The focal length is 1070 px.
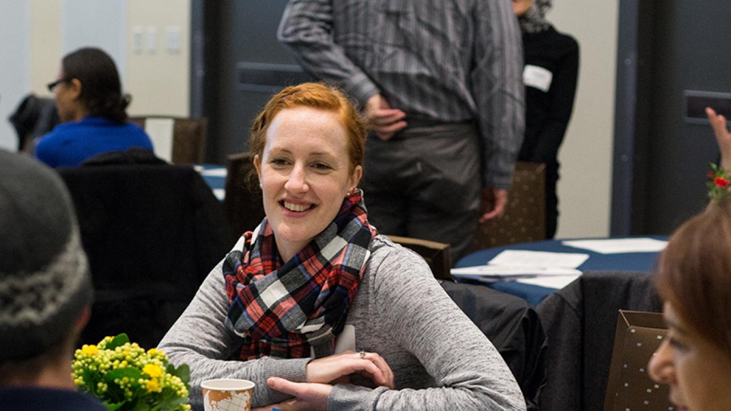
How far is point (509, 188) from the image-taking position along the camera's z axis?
3.61 meters

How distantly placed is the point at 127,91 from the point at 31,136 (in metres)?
1.43

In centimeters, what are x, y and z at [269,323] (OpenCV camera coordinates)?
(-18, 22, 196)

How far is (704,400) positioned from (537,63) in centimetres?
392

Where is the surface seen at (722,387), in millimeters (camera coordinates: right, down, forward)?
(385, 197, 1155)

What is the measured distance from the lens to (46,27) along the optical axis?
9.09 metres

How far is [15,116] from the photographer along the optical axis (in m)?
7.52

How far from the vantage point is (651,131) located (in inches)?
228

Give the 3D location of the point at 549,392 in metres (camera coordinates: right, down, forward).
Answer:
(0.38, 0.39, 2.24)

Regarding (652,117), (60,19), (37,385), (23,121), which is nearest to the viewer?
(37,385)

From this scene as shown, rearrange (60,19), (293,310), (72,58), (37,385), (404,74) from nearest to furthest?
(37,385)
(293,310)
(404,74)
(72,58)
(60,19)

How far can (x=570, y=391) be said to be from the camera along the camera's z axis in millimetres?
2238

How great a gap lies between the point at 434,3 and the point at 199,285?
1.21 meters

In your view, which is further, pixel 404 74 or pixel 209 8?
pixel 209 8

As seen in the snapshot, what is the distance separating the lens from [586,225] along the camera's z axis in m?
6.17

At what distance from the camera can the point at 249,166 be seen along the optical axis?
2.40 meters

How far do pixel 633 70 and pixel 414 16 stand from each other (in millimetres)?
2746

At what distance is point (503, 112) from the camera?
3.49 meters

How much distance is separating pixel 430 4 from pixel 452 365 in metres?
1.74

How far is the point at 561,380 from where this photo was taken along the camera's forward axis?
7.37ft

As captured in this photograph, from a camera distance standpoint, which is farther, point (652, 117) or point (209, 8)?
point (209, 8)

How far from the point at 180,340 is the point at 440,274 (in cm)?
77

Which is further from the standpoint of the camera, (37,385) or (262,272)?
(262,272)
